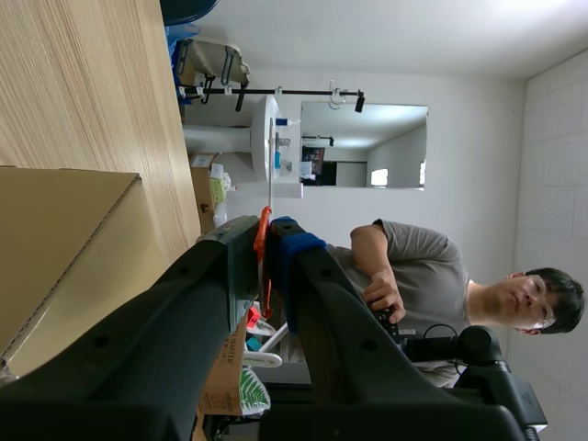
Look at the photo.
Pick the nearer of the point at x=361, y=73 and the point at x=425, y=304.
the point at x=425, y=304
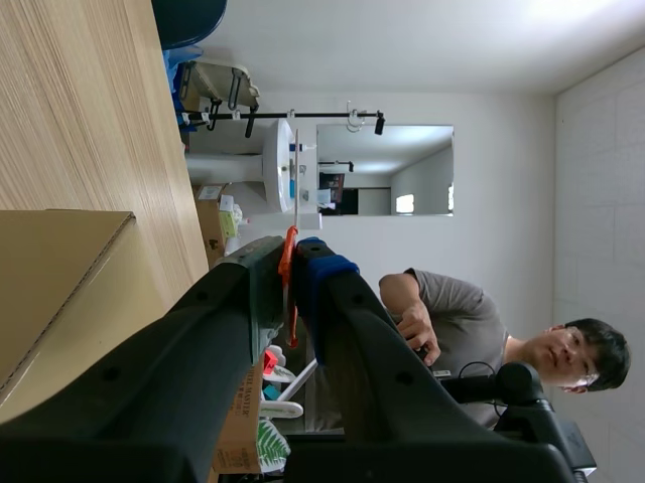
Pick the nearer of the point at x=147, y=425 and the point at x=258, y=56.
the point at x=147, y=425
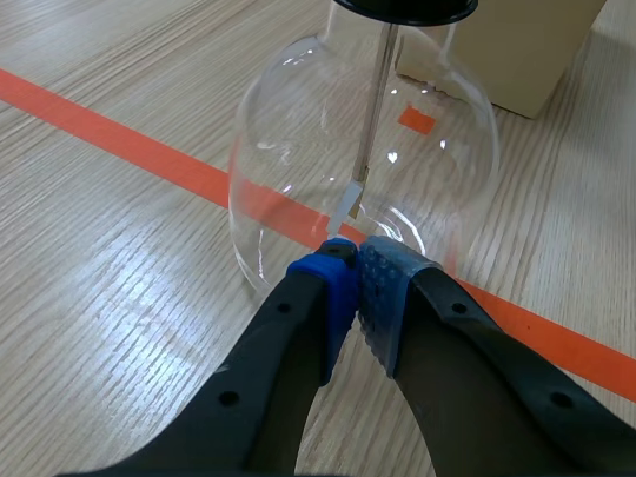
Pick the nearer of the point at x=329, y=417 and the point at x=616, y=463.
the point at x=616, y=463
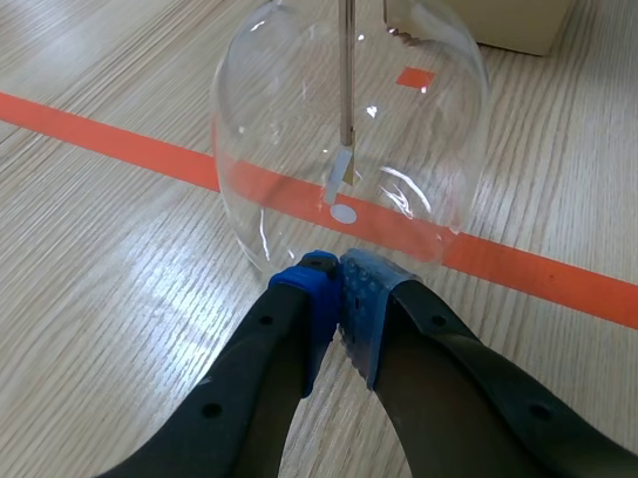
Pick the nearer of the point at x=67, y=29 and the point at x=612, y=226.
the point at x=612, y=226
